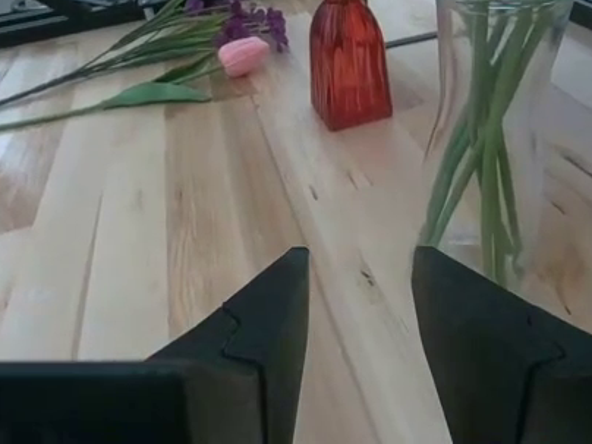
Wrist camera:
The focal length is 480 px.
Q1. If the image were flipped left-to-right, on which side of the red vase near [352, 104] would the pink tulip near [242, 54] be, left or right?
1. left
2. right
A1. 2. right

Q2. If sunlight bounced off a mirror at the pink tulip near [242, 54] and landed on the red vase near [352, 104], which way in the frame would the reflected light travel, right or left?
1. right
2. left
A2. 1. right

